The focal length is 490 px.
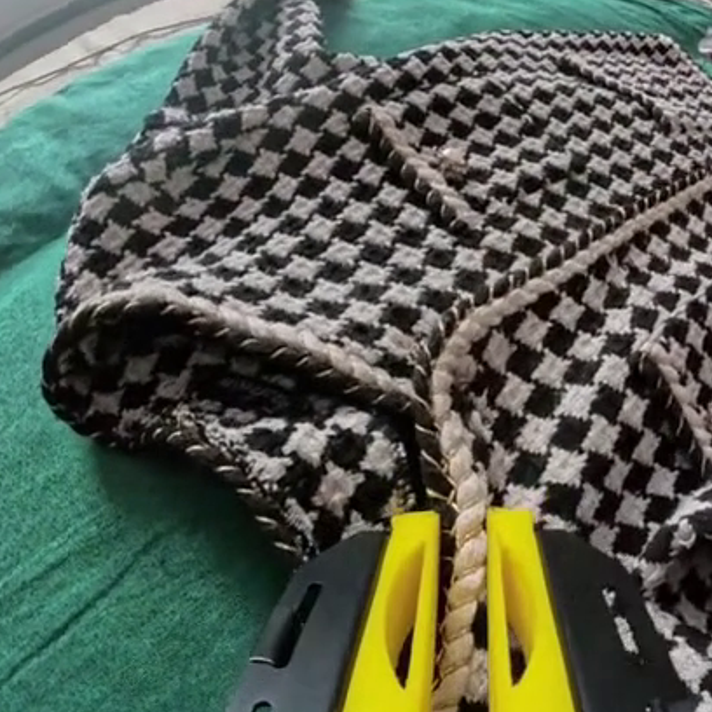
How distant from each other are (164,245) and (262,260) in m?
0.050

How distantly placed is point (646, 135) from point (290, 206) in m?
0.238

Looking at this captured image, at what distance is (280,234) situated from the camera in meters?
0.230

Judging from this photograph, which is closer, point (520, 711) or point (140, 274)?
point (520, 711)

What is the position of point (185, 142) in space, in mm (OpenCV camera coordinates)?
(-85, -109, 240)

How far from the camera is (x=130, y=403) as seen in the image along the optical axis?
188mm

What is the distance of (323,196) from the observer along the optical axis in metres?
0.247

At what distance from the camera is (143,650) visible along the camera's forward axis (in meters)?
0.148

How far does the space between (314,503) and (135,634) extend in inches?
3.30

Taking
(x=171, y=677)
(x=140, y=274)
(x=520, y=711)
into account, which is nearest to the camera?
(x=520, y=711)

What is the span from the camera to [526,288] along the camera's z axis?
0.206 m

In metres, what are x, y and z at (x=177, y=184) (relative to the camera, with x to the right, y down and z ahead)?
(-0.088, -0.087, 0.241)

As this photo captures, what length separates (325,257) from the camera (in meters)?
0.226

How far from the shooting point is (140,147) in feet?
0.783

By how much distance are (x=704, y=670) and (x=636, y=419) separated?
0.100 m

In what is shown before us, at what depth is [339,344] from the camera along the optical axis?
18.7 cm

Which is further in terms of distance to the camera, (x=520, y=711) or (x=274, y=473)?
(x=274, y=473)

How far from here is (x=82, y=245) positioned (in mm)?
219

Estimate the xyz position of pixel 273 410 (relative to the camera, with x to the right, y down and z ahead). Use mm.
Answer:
(-30, 19, 180)

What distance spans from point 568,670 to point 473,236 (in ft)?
0.673

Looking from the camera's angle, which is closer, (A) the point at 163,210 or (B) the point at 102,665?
(B) the point at 102,665

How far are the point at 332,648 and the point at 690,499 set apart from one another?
0.135 m

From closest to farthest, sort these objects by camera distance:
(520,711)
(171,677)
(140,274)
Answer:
1. (520,711)
2. (171,677)
3. (140,274)
